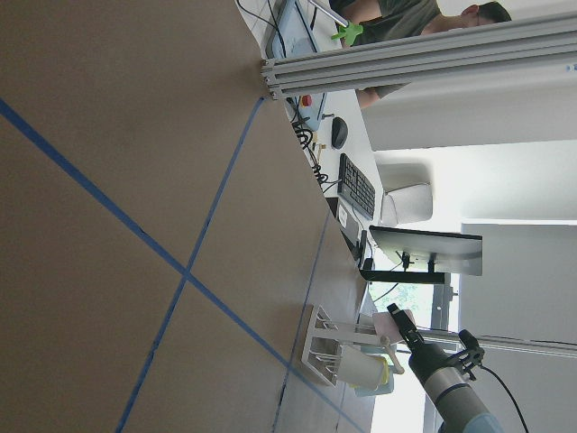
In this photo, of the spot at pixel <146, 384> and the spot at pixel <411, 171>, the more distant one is the spot at pixel <411, 171>.
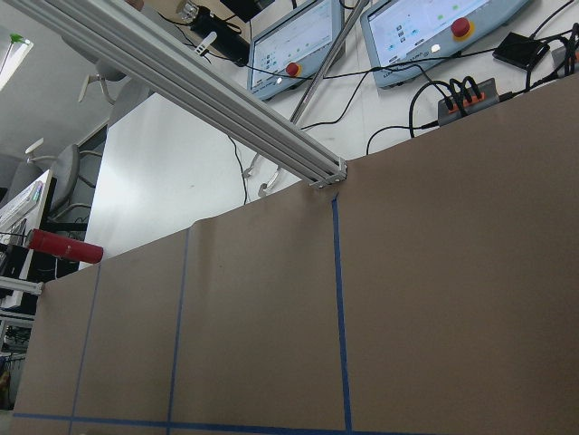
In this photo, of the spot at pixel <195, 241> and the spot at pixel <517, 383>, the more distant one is the spot at pixel <195, 241>.
